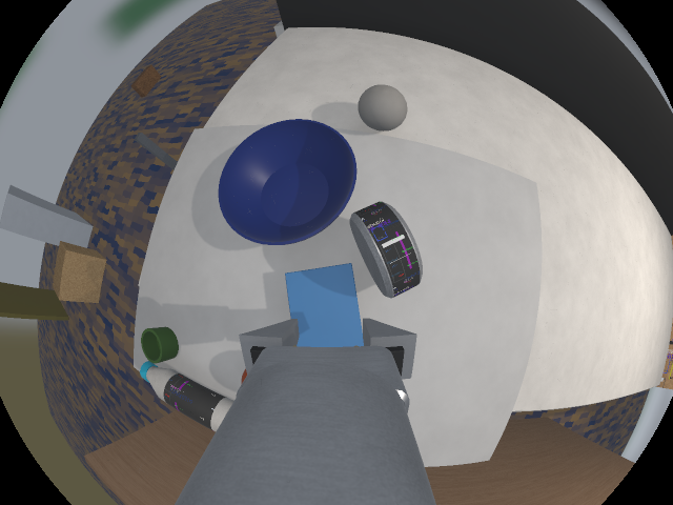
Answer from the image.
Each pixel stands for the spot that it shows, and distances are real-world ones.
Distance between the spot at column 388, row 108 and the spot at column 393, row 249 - 177 mm
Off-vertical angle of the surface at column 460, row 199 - 90 deg
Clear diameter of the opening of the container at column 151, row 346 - 40 mm
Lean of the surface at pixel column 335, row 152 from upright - 30 deg
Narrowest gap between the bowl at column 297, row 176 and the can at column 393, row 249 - 9 mm
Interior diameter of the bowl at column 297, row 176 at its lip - 145 mm
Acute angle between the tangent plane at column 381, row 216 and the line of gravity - 60 deg
